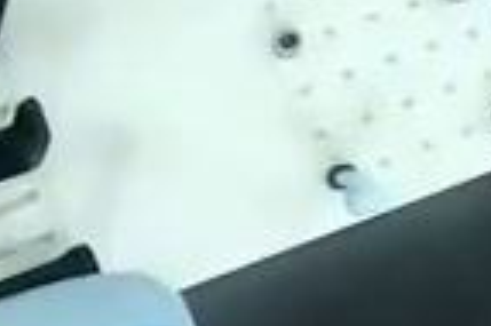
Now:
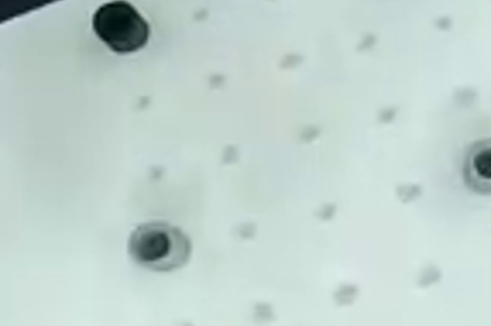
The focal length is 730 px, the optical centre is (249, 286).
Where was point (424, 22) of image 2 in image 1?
out of view
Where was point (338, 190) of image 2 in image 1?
[376, 6]
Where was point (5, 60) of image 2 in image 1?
out of view
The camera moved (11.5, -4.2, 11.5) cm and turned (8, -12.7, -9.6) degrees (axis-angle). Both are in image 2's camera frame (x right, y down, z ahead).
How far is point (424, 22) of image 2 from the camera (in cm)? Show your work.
In image 1: out of view, so can't triangulate
Depth by eye ≈ 17.1 cm
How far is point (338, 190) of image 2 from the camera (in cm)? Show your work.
In image 1: (376, 6)
Lens distortion: too large to triangulate
Depth by eye ≈ 17.2 cm
